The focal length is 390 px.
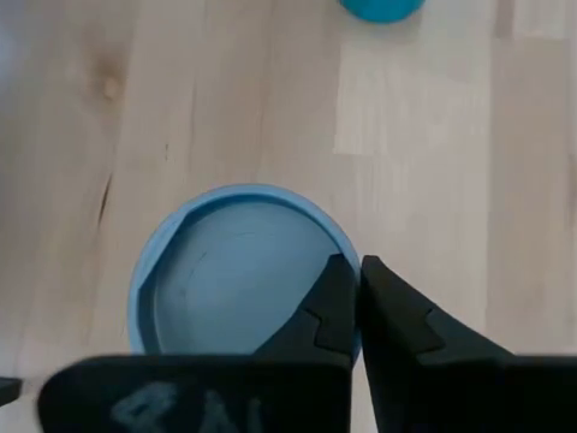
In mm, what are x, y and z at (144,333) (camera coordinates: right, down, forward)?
(-39, 32, 107)

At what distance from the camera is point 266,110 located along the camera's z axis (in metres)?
0.25

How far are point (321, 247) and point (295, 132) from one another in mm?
149

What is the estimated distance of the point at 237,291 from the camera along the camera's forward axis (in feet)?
0.36

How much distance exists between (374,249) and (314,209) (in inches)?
5.17

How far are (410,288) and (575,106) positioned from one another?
219 mm

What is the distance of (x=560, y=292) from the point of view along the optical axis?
0.21 metres

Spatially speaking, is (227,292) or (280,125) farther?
(280,125)

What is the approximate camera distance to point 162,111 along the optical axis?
25.8 cm

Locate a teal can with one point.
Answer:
(382,6)

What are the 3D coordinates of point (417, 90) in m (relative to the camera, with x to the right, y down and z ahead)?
(0.081, -0.078, 0.238)

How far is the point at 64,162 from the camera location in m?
0.26

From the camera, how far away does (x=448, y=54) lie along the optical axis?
0.781 feet

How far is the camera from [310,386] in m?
0.03

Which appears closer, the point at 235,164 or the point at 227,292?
the point at 227,292

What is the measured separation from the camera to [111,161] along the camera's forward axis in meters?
0.26

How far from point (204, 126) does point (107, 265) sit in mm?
106
